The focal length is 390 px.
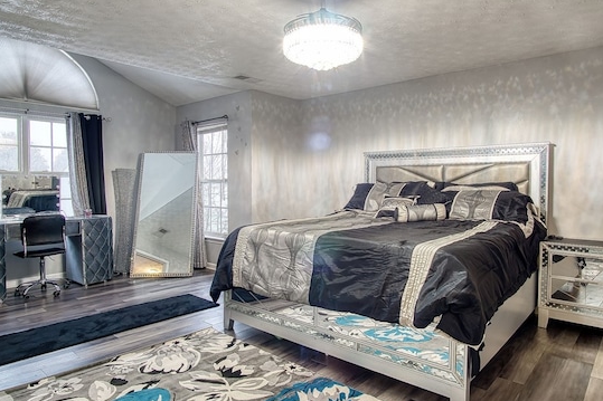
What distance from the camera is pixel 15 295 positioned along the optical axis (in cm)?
432

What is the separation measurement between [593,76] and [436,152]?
4.99 feet

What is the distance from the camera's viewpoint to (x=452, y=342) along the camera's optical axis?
1.96 metres

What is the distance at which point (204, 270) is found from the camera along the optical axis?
17.8ft

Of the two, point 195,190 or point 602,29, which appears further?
point 195,190

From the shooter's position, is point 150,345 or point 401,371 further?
point 150,345

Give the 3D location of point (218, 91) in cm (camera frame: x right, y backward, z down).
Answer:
(-109, -516, -146)

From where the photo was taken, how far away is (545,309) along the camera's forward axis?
10.3ft

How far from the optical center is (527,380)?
228 cm

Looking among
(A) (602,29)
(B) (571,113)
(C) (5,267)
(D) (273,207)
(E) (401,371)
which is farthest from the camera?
(D) (273,207)

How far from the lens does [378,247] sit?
2306mm

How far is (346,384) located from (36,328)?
2668mm

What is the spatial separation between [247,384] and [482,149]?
3109 mm

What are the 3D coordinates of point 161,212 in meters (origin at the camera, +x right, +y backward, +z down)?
(-1.84, -5.20, 0.16)

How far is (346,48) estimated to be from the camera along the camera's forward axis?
2.37 meters

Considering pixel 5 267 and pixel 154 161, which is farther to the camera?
pixel 154 161

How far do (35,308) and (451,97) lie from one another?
15.5 feet

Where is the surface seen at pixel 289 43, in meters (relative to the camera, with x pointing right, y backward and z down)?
(-0.07, -2.42, -0.99)

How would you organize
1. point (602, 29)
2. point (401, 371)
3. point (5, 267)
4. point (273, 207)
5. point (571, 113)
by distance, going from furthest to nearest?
1. point (273, 207)
2. point (5, 267)
3. point (571, 113)
4. point (602, 29)
5. point (401, 371)

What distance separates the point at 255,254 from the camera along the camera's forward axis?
296cm

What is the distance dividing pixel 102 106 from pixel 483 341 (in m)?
5.29

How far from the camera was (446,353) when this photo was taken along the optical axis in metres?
2.02

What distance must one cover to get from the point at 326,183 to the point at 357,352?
3108 millimetres
